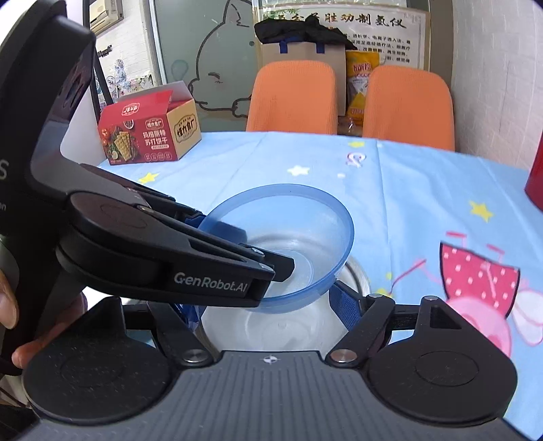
Of point 229,61 and point 384,172, the one in front from the camera's view is point 384,172.
Of point 147,93 and point 471,245, the one in front from the camera's view is point 471,245.
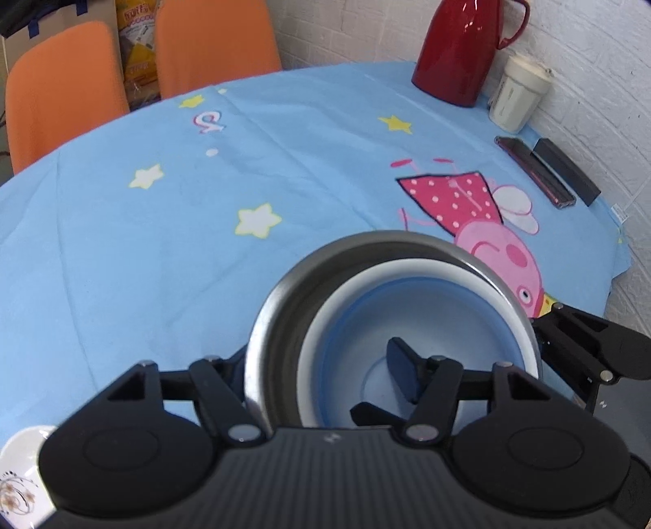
Of point 264,390 and point 162,179, the one in front from the camera's view is point 264,390.
Of point 564,100 and point 454,223, the one in front from the camera's view is point 454,223.
